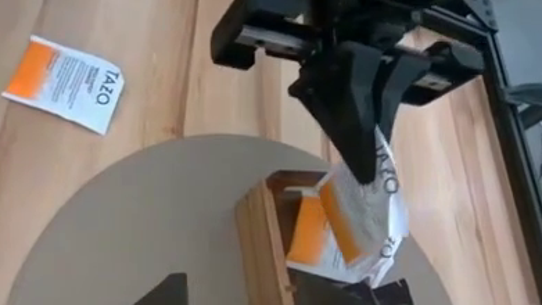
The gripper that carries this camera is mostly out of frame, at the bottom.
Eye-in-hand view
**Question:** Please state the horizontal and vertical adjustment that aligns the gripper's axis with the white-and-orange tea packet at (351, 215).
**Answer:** 3.2 inches right and 1.8 inches down.

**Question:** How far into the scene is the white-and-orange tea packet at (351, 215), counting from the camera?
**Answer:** 11.2 inches.

